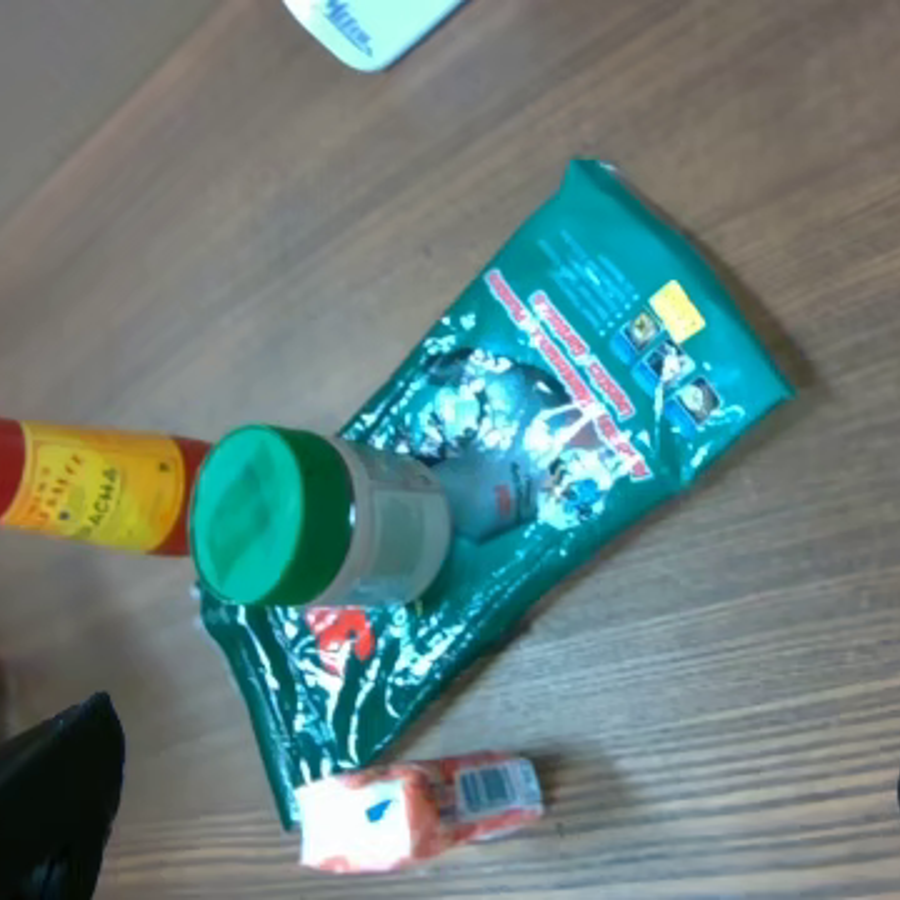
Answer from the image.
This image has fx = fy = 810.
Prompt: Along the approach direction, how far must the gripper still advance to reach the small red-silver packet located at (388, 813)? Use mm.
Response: ~112 mm

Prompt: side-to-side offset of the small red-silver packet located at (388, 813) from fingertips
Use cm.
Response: left: 4 cm

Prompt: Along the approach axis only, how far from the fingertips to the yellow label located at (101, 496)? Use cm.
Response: ~24 cm

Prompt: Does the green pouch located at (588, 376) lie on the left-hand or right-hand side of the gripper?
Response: right

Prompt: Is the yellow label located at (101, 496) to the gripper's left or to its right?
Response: left

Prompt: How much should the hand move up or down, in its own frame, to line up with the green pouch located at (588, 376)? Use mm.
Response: down: 30 mm

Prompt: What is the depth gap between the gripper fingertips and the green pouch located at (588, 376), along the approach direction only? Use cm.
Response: ~22 cm

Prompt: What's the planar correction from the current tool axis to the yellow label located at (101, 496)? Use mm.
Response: left: 183 mm; down: 96 mm

